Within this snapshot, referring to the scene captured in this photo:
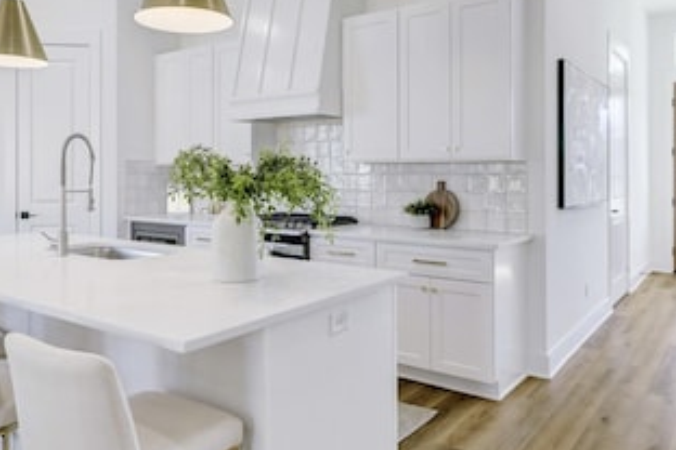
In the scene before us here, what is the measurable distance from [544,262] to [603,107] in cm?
188

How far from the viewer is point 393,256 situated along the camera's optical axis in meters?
3.67

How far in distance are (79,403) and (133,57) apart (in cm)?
445

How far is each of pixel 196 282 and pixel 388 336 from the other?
2.44ft

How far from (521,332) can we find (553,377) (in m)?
0.36

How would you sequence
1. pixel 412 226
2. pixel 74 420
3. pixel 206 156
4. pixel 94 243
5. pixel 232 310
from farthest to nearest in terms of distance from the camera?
pixel 412 226 > pixel 94 243 > pixel 206 156 > pixel 232 310 > pixel 74 420

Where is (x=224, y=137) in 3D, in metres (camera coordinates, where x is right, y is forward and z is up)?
(-0.96, 4.95, 0.76)

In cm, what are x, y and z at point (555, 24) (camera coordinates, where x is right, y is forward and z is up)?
(141, 372, 131)

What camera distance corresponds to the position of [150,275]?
87.7 inches

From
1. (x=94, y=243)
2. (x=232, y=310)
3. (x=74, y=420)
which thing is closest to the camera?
(x=74, y=420)

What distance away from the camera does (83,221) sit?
17.0ft

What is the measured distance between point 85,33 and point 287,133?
2.03m

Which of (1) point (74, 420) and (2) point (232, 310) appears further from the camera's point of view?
(2) point (232, 310)

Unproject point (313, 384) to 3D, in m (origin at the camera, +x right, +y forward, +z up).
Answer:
(-0.08, 1.91, -0.49)

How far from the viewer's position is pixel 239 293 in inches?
75.5

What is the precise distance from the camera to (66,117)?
512 cm

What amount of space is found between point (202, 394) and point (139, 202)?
12.7ft

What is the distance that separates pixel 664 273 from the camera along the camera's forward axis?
7.19 meters

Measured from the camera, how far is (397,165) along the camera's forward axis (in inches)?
169

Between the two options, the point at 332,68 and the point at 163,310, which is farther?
the point at 332,68

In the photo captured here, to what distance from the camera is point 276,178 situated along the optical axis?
199 cm

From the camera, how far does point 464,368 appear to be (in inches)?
136

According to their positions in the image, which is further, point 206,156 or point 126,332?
point 206,156
